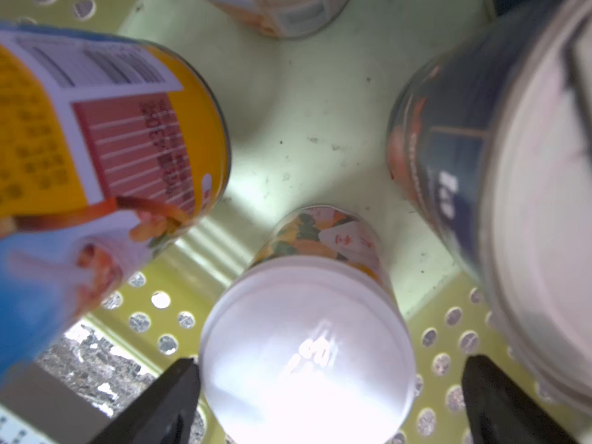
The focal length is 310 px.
Q: Which way is the dark-labelled can seen at [579, 146] from the hand, and how far along each of the hand's axes? (Unit: meters)
A: 0.035 m right, then 0.075 m up, then 0.020 m back.
Q: How much lateral travel brings the tool tip in line with the orange-print can seen at [61, 146]? (Unit: meters)
A: 0.049 m left.
Q: Is moving up or moving down in the wrist cam view what aims the gripper at the orange-print can seen at [61, 146]?
A: Up.
Q: Estimate depth: the orange-print can seen at [61, 146]. (Unit: meters)
A: Approx. 0.056 m.
